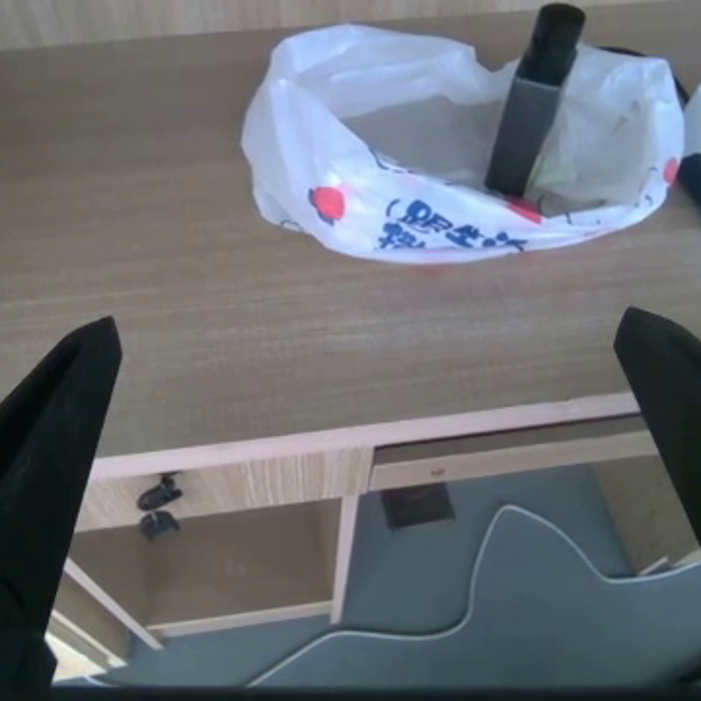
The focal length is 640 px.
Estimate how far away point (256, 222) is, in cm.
49.0
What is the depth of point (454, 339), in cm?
43.0
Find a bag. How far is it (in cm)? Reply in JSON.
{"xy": [372, 117], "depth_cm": 53.6}
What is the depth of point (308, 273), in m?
0.46
